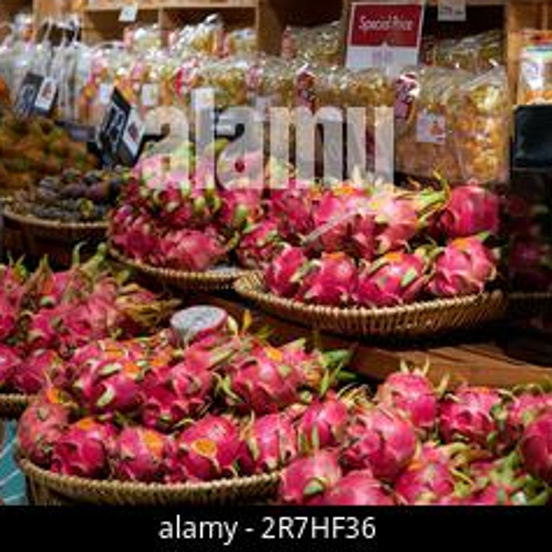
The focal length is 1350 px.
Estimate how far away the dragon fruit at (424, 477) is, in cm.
199.5
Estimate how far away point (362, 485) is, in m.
1.95
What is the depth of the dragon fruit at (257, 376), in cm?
233.2
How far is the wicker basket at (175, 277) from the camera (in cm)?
287.9
